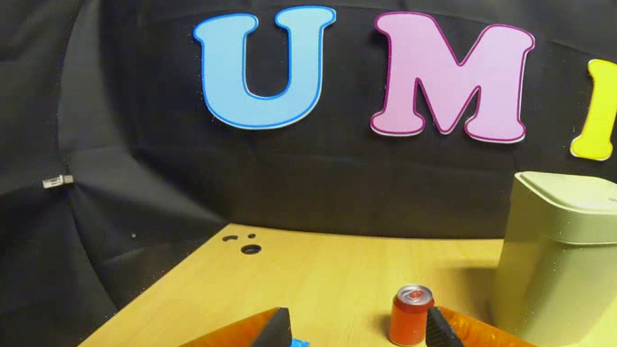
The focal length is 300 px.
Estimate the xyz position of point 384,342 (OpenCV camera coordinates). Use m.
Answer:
(0.113, 0.314, 0.386)

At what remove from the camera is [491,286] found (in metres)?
0.48

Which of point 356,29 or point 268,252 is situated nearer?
point 356,29

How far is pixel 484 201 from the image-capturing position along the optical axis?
23.94 inches

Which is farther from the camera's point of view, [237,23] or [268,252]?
[268,252]

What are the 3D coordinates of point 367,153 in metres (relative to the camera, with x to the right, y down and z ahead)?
(0.131, -0.051, 0.638)

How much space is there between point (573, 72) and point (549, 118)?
146 millimetres

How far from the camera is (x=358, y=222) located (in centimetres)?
72.5

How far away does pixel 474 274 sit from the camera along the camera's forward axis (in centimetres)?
54.2

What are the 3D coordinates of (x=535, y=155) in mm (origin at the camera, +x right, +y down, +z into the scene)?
(506, -54, 505)

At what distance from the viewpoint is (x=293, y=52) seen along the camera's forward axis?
1.913ft

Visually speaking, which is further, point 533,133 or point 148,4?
point 148,4

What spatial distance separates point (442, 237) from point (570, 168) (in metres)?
0.40

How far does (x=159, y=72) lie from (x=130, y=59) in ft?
0.47

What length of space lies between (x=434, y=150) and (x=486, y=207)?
0.730ft

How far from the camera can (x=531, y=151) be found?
0.51 metres

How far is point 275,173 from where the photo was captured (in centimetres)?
71.2

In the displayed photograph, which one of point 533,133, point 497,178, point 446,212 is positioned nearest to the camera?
point 533,133

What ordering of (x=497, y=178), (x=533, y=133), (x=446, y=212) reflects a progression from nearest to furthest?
1. (x=533, y=133)
2. (x=497, y=178)
3. (x=446, y=212)

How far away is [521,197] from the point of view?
13.54 inches

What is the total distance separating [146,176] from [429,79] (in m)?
0.81

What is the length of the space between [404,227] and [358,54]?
1.610 feet

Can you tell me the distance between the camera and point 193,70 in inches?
25.28
